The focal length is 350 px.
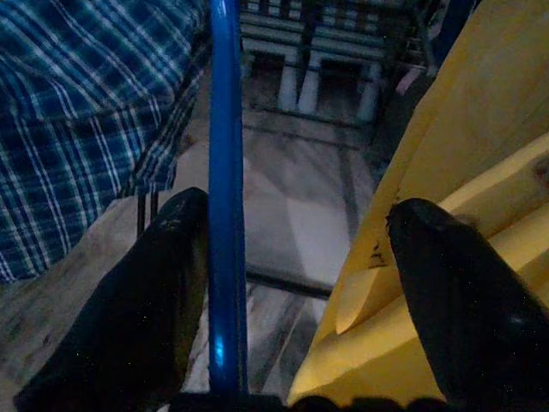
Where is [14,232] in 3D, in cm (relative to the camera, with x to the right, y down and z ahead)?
(-16.0, 1.8, 21.2)

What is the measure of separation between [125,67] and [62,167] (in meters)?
0.073

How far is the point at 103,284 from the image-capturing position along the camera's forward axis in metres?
0.064

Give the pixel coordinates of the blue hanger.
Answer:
(225, 215)

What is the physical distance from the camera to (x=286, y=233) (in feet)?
2.925

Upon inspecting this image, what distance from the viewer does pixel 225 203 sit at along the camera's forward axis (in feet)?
0.286

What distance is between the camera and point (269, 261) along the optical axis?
838 mm

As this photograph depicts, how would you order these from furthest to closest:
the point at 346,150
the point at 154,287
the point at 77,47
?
the point at 346,150 → the point at 77,47 → the point at 154,287

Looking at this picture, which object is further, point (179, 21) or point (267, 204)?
point (267, 204)

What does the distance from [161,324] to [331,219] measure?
89.3 cm

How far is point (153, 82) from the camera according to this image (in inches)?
7.71

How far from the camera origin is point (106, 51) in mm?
174

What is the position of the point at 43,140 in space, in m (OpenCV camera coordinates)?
(-0.127, -0.035, 0.190)

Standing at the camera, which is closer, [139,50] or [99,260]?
[139,50]

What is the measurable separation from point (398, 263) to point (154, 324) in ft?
0.215

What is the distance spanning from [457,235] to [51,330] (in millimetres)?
818

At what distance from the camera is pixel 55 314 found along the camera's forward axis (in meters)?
0.709

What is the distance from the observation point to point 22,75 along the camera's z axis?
6.31 inches
